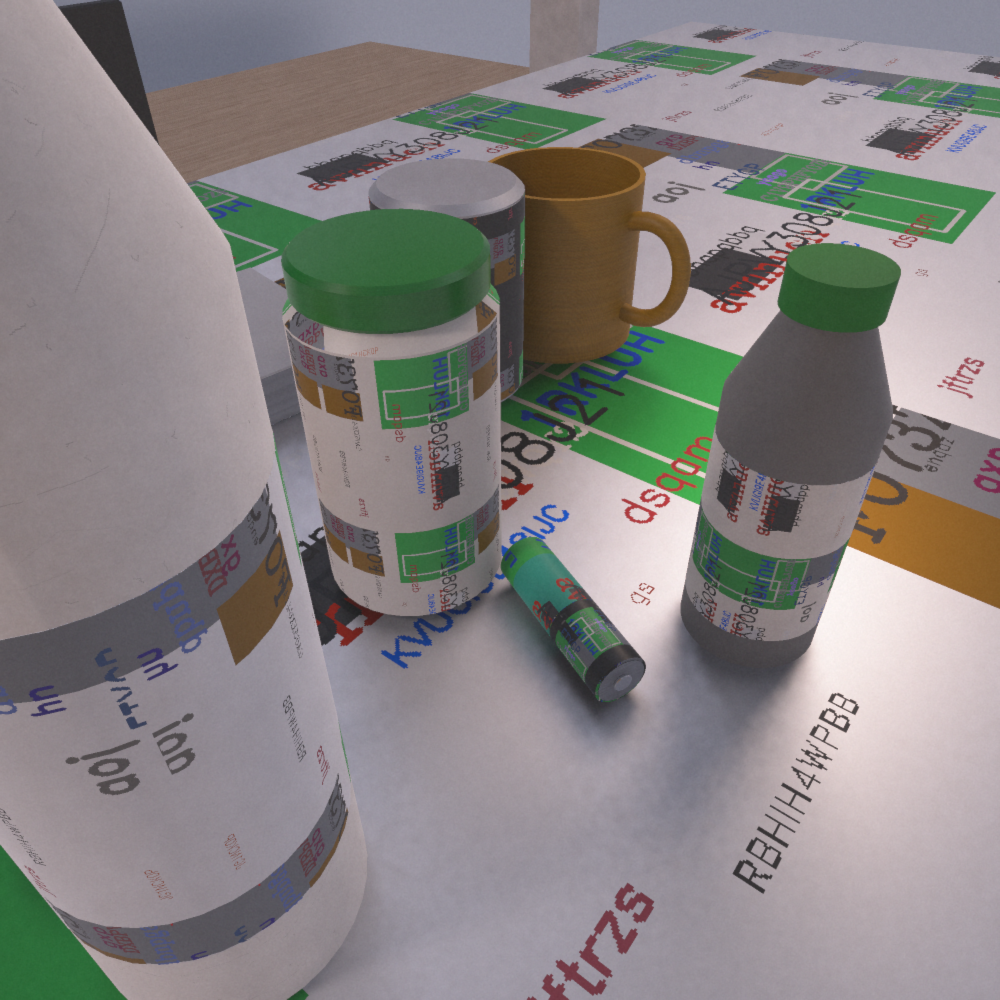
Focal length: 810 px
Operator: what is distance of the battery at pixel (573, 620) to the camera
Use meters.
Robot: 0.288
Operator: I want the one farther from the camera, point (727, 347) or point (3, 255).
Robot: point (727, 347)
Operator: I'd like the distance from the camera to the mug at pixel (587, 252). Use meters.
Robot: 0.425
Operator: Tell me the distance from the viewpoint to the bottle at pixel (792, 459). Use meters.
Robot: 0.237
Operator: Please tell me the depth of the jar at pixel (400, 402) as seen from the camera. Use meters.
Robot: 0.247
